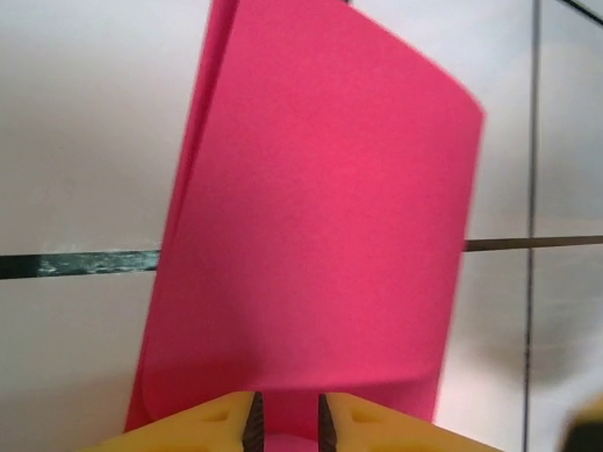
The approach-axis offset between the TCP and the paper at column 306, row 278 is 29 millimeters.
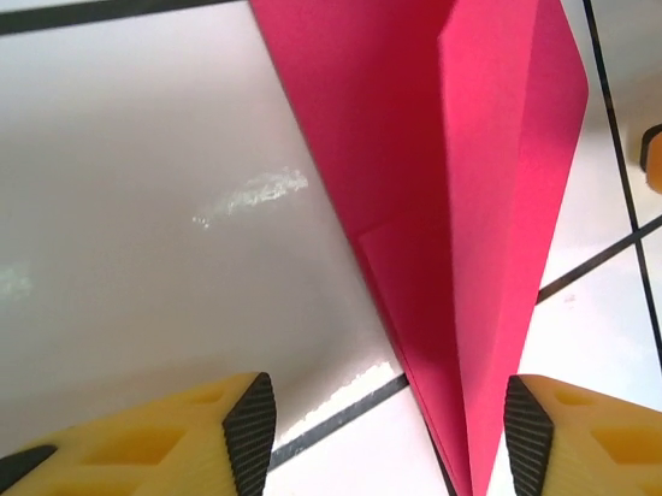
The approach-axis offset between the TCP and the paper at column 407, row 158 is 35 millimeters.
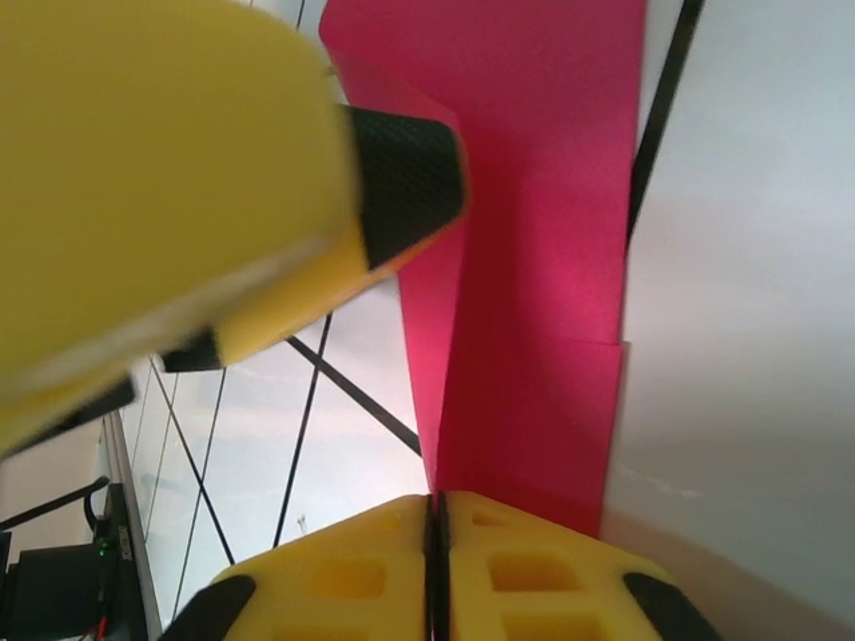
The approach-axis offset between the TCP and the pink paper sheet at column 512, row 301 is 27 millimeters.
